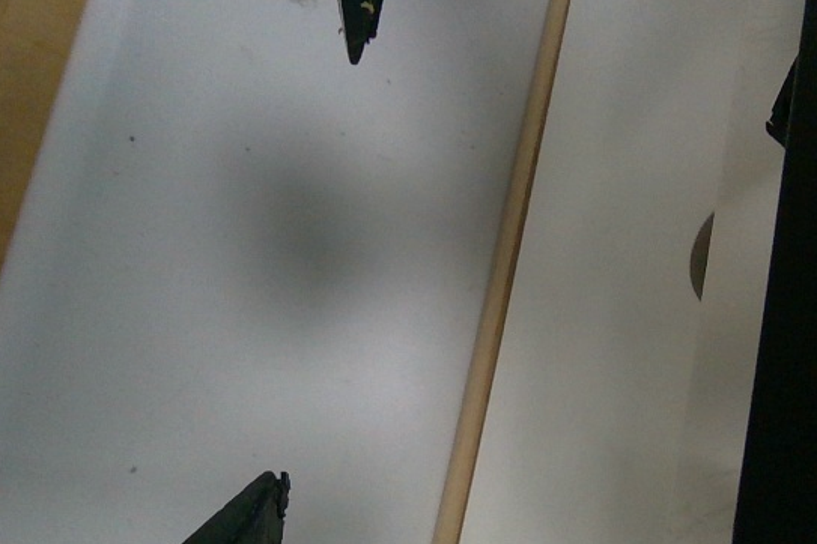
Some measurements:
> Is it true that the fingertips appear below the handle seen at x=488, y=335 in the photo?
Yes.
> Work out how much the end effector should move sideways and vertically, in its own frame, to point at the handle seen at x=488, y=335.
Move the gripper 0.5 cm right and 5.9 cm down.
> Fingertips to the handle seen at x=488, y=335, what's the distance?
Close to 16.3 cm.
